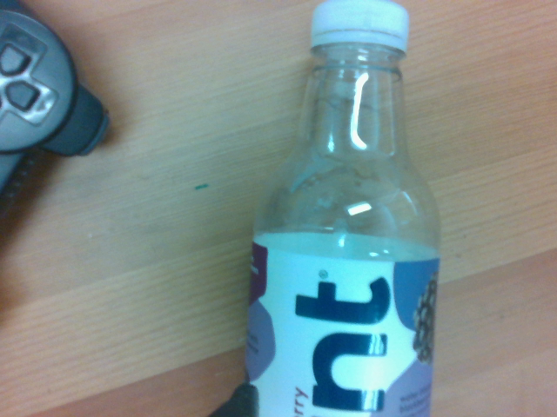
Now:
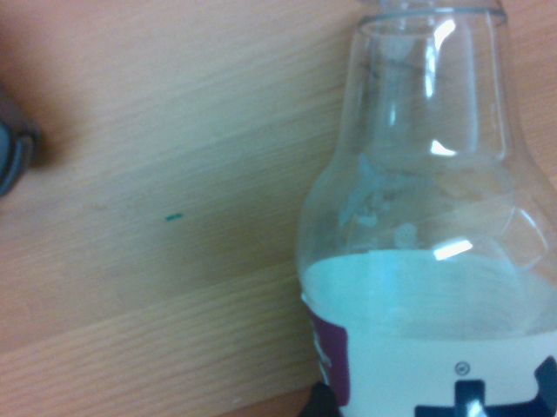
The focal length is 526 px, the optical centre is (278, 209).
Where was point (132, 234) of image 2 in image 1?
[168, 200]
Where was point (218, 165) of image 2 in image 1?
[236, 150]
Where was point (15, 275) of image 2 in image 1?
[72, 228]
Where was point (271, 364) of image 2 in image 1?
hidden
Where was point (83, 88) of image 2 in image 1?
[141, 87]
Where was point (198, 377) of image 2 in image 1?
[211, 318]
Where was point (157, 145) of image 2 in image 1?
[193, 133]
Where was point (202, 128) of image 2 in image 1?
[226, 122]
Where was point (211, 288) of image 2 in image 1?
[225, 245]
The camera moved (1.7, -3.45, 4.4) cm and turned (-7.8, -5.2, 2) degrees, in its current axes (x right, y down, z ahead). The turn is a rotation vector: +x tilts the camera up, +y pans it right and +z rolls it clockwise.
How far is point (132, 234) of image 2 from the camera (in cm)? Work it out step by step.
In image 1: (168, 200)
Lens distortion: small
With the camera's turn undone = (168, 200) rotated by (7.8, 5.2, -2) degrees = (215, 131)
Disparity in y = 131 - 234 = -103 px
Pixels from centre = 131 - 209 = -78 px
Depth = (focal length * move down - pixels from centre * move ahead) / disparity = (526 * (-3.45) - (-78) * 4.4) / (-103) = (-1814.7 - (-343.2)) / (-103) = -1471.5 / (-103) = 14.3 cm
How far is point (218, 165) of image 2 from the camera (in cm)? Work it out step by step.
In image 1: (236, 150)
Lens distortion: small
With the camera's turn undone = (236, 150) rotated by (7.8, 5.2, -2) degrees = (280, 77)
Disparity in y = 77 - 165 = -88 px
Pixels from centre = 77 - 209 = -132 px
Depth = (focal length * move down - pixels from centre * move ahead) / disparity = (526 * (-3.45) - (-132) * 4.4) / (-88) = (-1814.7 - (-580.8)) / (-88) = -1233.9 / (-88) = 14.0 cm
